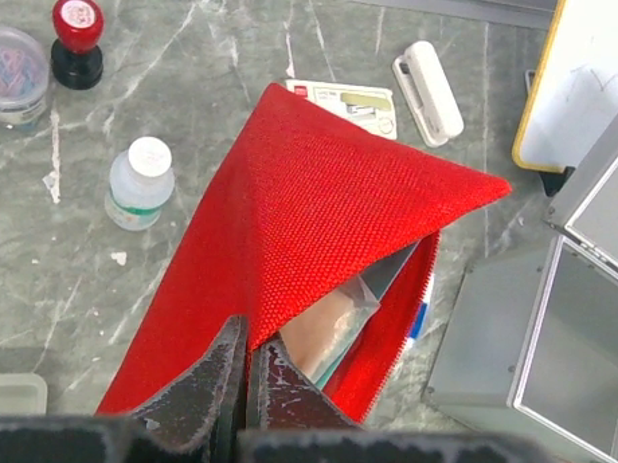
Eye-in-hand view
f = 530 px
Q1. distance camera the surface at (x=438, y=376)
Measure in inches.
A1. 19.5 in

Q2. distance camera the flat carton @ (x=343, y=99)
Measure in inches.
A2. 19.9 in

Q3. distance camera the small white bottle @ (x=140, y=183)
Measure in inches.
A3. 14.0 in

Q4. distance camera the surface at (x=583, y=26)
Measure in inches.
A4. 22.2 in

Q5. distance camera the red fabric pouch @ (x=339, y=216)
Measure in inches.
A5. 5.6 in

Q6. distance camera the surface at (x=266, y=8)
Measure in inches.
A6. 21.3 in

